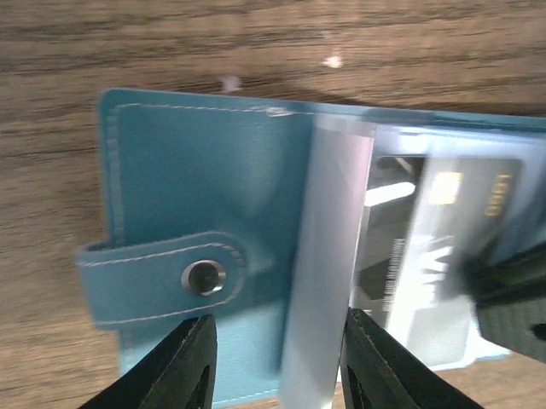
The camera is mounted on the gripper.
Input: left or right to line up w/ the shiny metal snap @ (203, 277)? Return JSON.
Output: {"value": "left"}
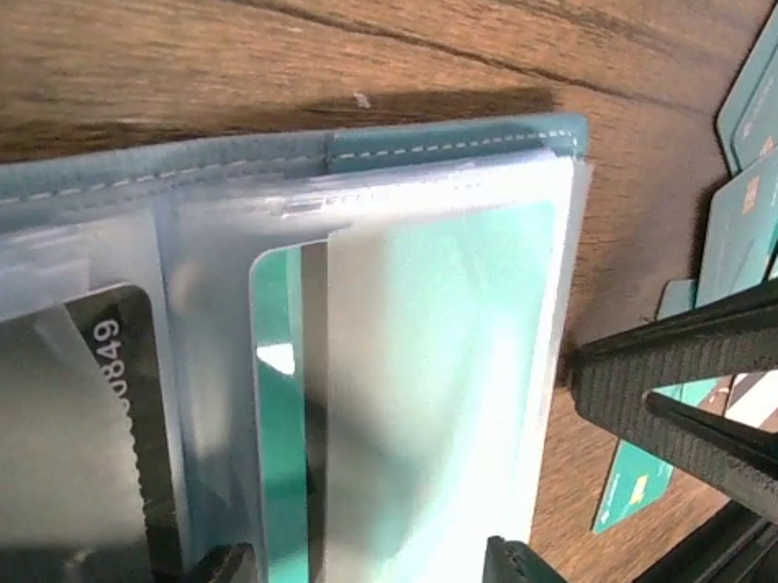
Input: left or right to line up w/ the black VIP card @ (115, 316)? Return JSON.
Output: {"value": "left"}
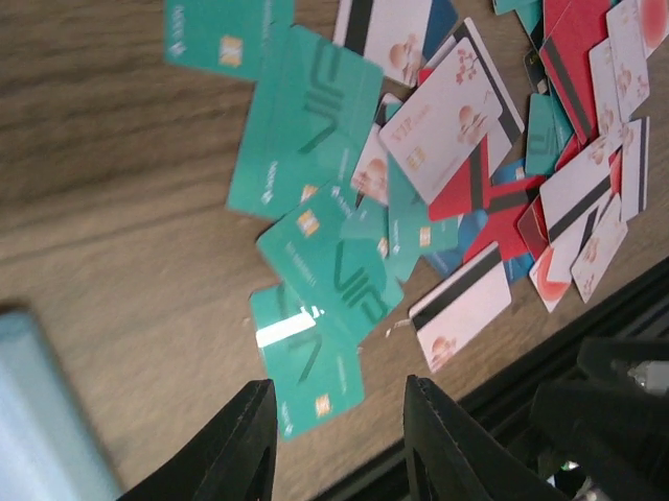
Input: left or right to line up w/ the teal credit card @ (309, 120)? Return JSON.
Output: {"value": "left"}
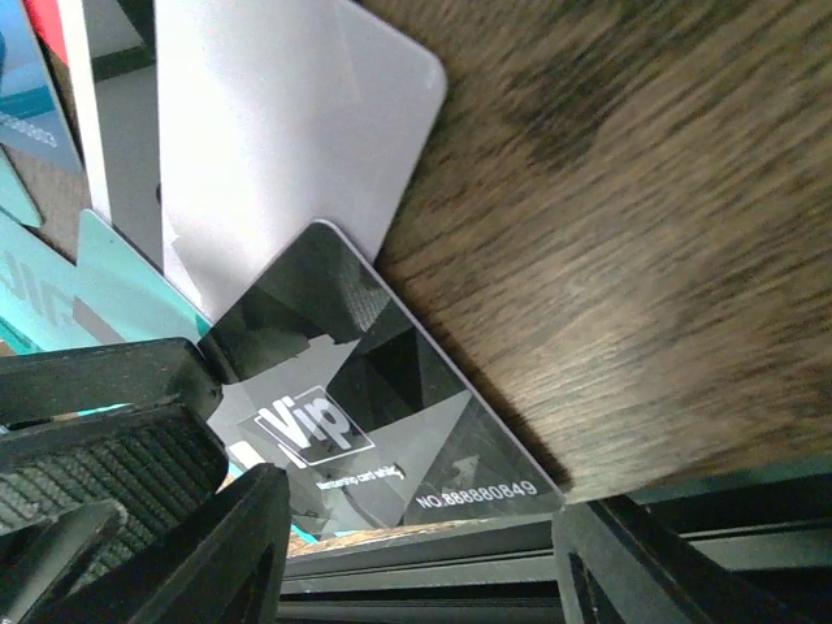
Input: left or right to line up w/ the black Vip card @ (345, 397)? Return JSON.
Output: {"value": "left"}
